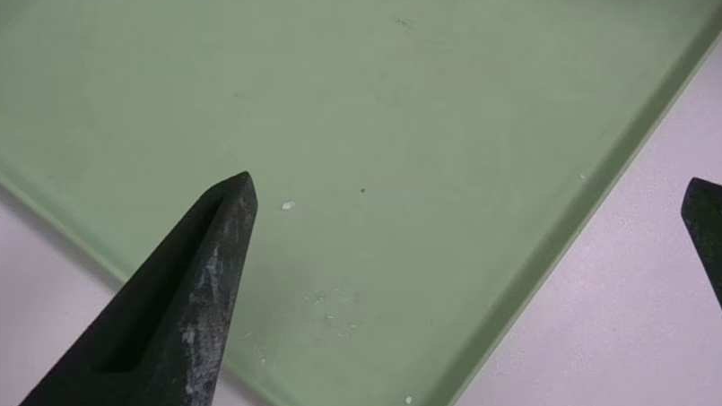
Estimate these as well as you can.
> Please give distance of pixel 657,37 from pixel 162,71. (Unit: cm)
24.5
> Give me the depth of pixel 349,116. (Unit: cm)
25.3
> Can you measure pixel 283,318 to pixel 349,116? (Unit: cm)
9.0
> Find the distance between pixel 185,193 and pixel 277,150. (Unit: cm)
4.0
